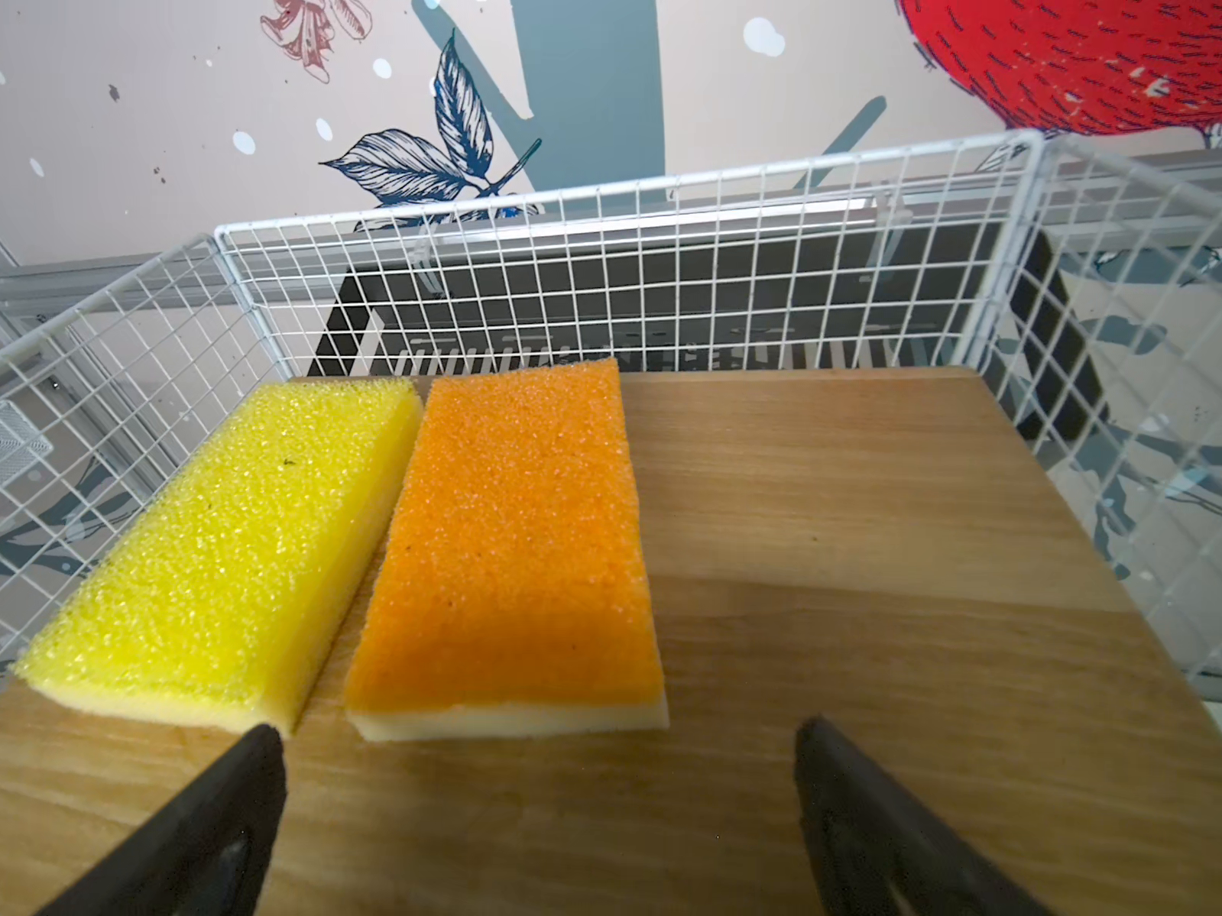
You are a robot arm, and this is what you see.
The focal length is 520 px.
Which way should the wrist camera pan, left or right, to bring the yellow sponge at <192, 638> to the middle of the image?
left

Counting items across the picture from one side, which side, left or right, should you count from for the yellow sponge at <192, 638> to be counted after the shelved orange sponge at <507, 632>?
right

